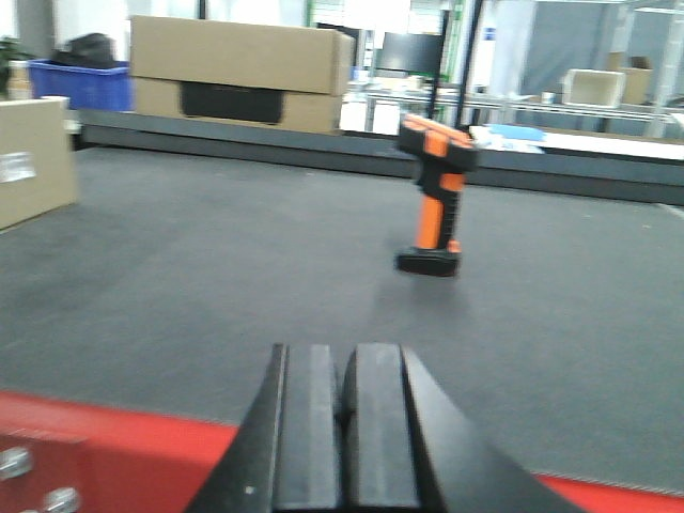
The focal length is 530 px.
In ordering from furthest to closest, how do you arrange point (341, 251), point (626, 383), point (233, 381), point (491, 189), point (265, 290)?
point (491, 189) → point (341, 251) → point (265, 290) → point (626, 383) → point (233, 381)

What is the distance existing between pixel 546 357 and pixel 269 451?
440 millimetres

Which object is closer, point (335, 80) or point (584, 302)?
point (584, 302)

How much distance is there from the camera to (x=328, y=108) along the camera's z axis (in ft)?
3.820

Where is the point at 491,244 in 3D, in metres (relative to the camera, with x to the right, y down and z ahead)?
(0.217, 0.005, 0.762)

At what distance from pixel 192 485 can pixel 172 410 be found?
5.3cm

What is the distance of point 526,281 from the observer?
0.639 m

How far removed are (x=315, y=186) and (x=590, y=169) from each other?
0.549 m

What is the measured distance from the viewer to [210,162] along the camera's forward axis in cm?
118.5

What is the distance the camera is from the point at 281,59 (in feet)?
3.660

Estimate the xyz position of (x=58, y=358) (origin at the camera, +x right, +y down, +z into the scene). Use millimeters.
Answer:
(-221, 93, 416)

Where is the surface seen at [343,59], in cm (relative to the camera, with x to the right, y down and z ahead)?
(0.7, -42.6, 123.9)

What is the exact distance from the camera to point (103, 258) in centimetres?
61.9

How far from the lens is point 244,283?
0.577 m

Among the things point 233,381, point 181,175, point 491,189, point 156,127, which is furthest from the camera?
point 156,127

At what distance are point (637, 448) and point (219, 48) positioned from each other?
3.423 ft

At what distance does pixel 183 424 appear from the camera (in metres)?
0.354

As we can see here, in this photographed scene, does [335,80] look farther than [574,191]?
Yes

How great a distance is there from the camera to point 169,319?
0.492m

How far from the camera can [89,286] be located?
54.2 centimetres

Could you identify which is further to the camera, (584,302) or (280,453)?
(584,302)

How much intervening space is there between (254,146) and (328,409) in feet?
3.678

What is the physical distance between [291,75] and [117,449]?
3.041 feet
